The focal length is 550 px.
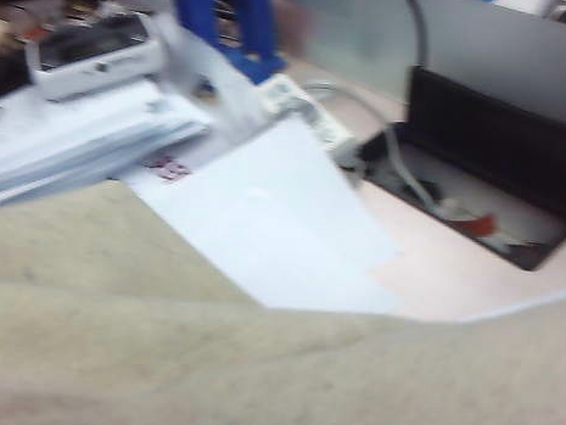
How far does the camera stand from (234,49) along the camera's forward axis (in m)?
0.93

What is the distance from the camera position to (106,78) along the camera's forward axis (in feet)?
2.40

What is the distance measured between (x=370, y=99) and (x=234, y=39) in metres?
0.29

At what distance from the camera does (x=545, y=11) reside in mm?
699

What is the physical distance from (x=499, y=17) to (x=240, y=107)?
32.5cm

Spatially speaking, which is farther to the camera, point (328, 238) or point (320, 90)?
point (320, 90)

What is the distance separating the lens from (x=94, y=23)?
2.617ft

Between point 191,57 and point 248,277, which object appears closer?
point 248,277

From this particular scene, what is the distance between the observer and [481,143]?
2.090ft

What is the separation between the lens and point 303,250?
0.59 meters

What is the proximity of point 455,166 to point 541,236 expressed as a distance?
140mm

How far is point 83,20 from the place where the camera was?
3.682 ft

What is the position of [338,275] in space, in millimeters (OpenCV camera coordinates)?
(57, 64, 557)

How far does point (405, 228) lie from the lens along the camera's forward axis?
1.958 ft

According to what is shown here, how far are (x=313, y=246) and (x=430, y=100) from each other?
0.23 metres

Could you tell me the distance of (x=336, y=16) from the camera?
2.583ft

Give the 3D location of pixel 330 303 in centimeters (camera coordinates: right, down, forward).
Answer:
(4.6, 8.9, 53.3)

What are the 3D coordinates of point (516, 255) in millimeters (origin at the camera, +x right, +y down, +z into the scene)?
(232, 43, 554)

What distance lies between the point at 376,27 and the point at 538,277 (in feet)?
1.27

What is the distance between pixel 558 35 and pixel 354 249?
0.28 m

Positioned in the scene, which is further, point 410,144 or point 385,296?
point 410,144
